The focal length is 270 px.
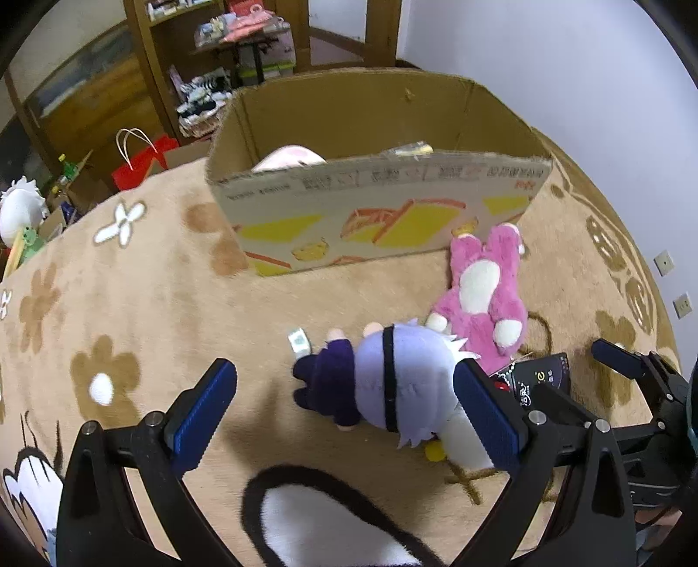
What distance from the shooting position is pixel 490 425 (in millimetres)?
71

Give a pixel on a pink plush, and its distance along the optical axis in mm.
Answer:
[484, 296], 161 mm

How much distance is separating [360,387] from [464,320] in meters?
0.080

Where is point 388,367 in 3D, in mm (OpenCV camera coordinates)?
(23, 45, 142)

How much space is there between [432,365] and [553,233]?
9.39 inches

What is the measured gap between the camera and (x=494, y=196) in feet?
0.551

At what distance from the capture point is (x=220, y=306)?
20.4 centimetres

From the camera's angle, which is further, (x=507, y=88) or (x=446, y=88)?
(x=507, y=88)

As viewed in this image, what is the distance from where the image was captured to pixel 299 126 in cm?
23.3

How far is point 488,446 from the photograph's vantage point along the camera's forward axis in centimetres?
6.9

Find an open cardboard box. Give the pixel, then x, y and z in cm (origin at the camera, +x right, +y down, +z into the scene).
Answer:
(375, 205), at (1.9, -5.0, 16.3)

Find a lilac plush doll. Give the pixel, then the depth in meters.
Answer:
(392, 384), 0.138 meters

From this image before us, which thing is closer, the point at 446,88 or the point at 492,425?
the point at 492,425

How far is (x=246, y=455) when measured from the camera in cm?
15.3

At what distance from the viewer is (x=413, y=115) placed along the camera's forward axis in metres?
0.240

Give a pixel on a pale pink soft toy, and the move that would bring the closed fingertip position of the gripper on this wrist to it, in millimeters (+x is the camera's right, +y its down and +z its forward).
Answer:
(290, 158), offset (-41, -129, 52)

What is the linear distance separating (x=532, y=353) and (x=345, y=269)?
178 millimetres

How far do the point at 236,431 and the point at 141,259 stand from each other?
8.03 inches

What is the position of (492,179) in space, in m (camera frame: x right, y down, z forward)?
(0.098, -0.071, 0.151)

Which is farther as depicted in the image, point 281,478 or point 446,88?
point 446,88

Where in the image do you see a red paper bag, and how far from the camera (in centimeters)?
[139,163], 55.4 centimeters

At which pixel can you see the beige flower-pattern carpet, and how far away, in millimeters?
(144, 305), 204 millimeters

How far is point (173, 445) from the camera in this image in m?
0.055
